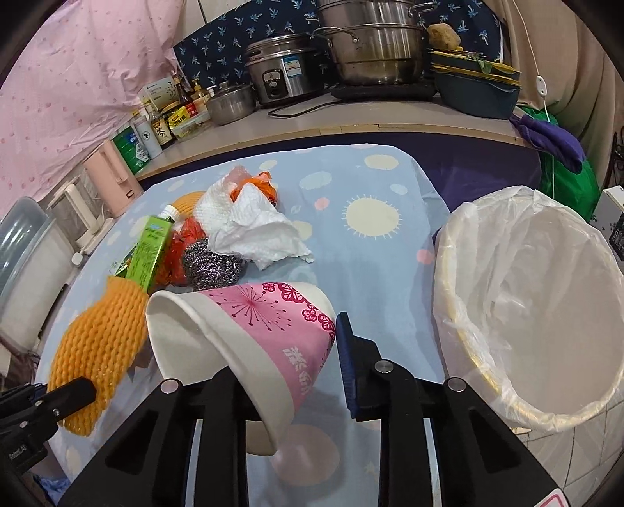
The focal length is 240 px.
[INFO] nearest to cam (point (367, 171)|point (252, 244)): point (252, 244)
[INFO] depth at point (309, 280): 0.222 m
[INFO] camera-nearest of point (282, 141) and point (183, 98): point (282, 141)
[INFO] point (220, 329) distance to camera: 0.074 m
[INFO] point (286, 407) camera distance: 0.075 m
